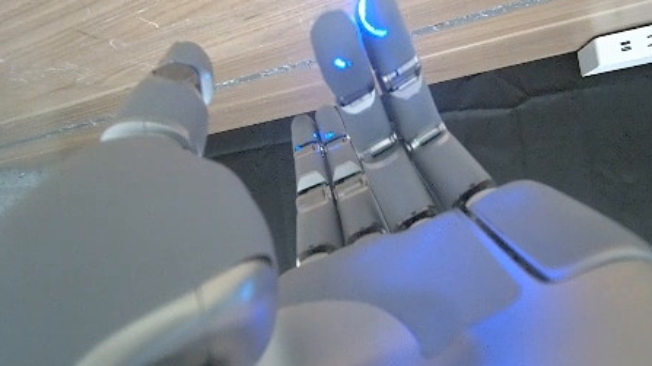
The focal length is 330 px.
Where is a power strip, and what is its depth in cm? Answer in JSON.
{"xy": [648, 44], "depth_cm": 49.9}
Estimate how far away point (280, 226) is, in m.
0.72
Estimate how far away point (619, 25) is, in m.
0.48
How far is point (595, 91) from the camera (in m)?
0.57
